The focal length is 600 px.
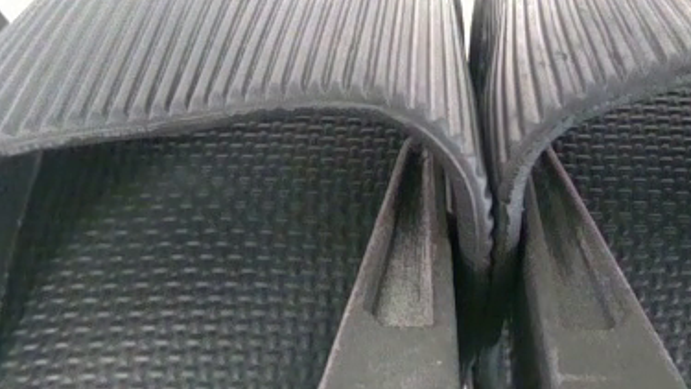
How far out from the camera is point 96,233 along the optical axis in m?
0.116

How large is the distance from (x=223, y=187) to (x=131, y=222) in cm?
1.7

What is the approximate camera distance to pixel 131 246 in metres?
0.116

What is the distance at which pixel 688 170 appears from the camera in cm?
10.9

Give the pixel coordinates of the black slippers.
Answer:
[306, 63]

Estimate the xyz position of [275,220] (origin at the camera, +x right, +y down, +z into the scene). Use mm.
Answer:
(-13, 5, 116)

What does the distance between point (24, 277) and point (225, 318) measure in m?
0.036

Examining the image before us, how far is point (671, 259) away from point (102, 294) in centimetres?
10.1

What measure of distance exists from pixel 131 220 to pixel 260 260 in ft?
0.082

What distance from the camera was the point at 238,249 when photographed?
11.4 cm

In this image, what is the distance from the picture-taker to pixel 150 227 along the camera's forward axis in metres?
0.117

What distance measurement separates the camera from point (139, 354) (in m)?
0.106

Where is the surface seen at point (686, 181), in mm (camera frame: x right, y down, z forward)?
(66, -2, 108)

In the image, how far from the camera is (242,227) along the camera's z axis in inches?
4.56

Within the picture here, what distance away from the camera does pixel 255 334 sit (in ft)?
0.353
